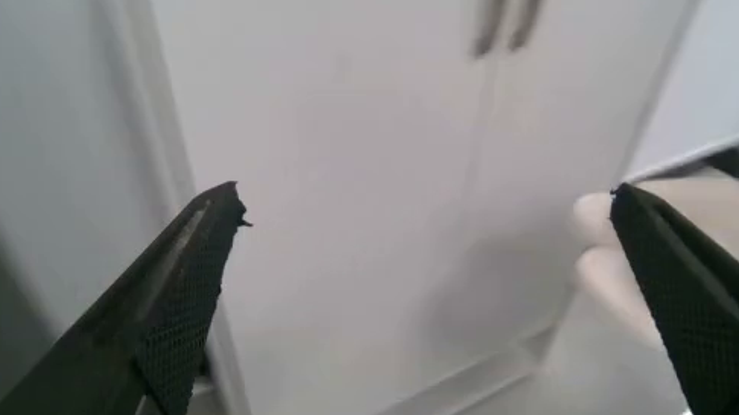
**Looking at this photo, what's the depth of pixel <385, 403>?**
Pixel <385, 403> has a depth from the camera of 86.8 centimetres.

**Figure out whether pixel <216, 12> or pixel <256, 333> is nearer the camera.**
Of pixel <256, 333> and pixel <216, 12>, nearest the camera position is pixel <216, 12>.

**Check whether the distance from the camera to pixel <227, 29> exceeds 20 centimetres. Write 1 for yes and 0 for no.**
1

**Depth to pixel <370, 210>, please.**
The depth of pixel <370, 210> is 55.9 centimetres.

